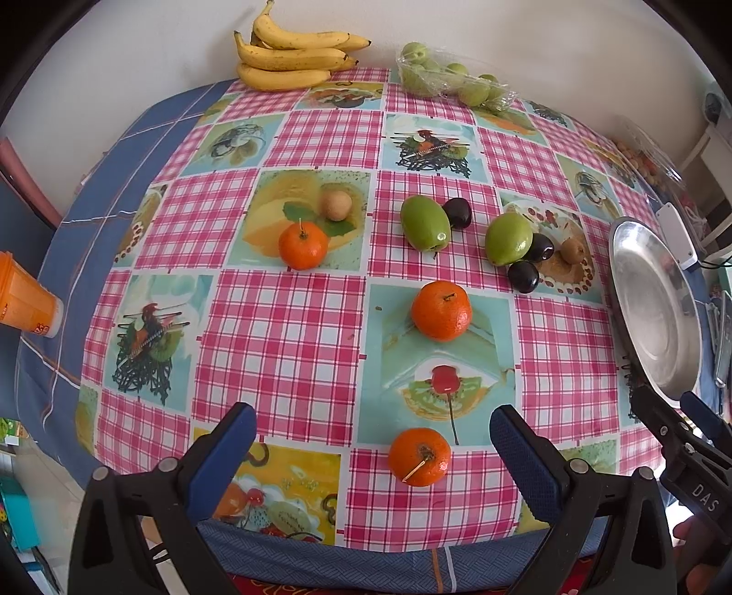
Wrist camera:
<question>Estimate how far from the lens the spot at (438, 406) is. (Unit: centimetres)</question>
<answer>Depth: 17.8 centimetres.</answer>
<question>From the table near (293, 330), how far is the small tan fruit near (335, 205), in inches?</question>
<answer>Roughly 4.0 inches.</answer>
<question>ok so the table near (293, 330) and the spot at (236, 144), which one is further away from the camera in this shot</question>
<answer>The spot at (236, 144).</answer>
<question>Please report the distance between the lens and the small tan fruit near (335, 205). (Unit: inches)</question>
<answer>The camera is 8.2 inches from the small tan fruit near (335, 205).</answer>
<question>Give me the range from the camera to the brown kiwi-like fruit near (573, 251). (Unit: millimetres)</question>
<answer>Its depth is about 205 millimetres.</answer>
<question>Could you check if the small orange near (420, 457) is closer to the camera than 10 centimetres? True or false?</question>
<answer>False</answer>
